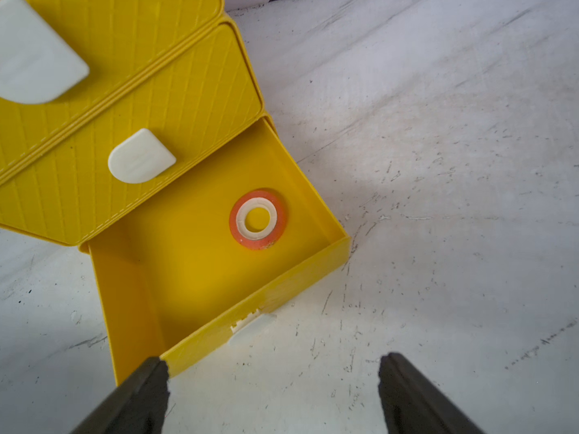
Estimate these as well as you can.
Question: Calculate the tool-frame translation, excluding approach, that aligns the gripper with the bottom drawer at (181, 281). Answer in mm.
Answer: left: 87 mm and down: 85 mm

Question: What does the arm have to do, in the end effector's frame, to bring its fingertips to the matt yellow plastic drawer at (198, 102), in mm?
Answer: left: 49 mm, up: 69 mm and forward: 129 mm

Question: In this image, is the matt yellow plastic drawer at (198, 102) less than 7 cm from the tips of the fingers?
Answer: no

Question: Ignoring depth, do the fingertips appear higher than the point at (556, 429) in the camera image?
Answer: yes

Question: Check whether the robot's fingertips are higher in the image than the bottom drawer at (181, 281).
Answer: no

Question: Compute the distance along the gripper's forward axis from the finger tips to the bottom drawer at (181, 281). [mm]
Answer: 146 mm

